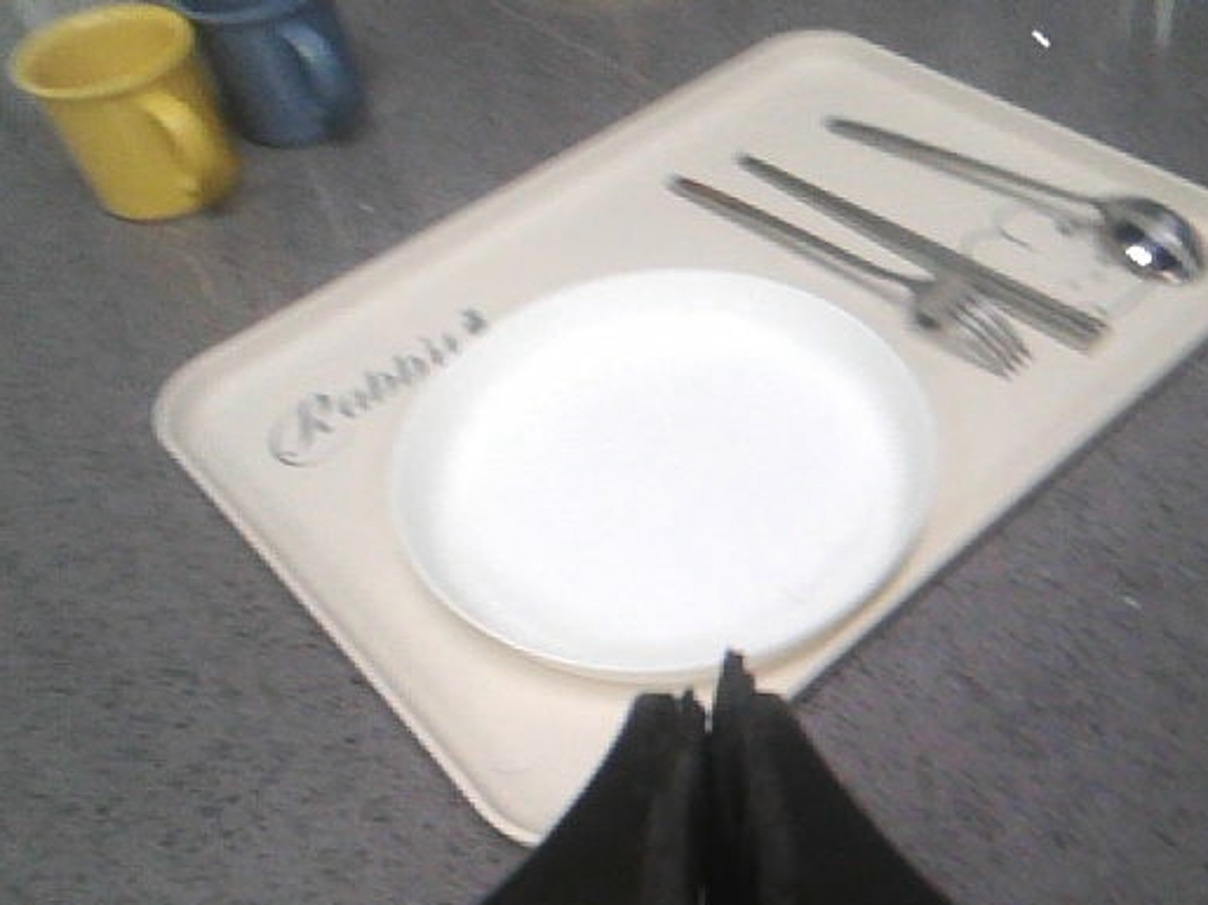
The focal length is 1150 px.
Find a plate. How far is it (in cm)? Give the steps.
Pixel: (668, 471)
Endpoints: (393, 476), (931, 476)
Apparent span = 931 − 393 = 538 px
Actual span ≈ 18.2 cm
Distance = focal length × actual span ÷ apparent span = 1150 × 18.2 ÷ 538 = 38.9 cm
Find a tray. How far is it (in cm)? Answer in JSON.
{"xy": [280, 417], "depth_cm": 44.6}
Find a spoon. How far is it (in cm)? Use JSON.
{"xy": [1152, 240], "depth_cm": 46.6}
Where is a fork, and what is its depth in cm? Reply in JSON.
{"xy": [950, 306], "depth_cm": 45.3}
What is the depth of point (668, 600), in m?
0.37
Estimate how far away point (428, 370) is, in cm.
45.7
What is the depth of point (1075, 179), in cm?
50.2
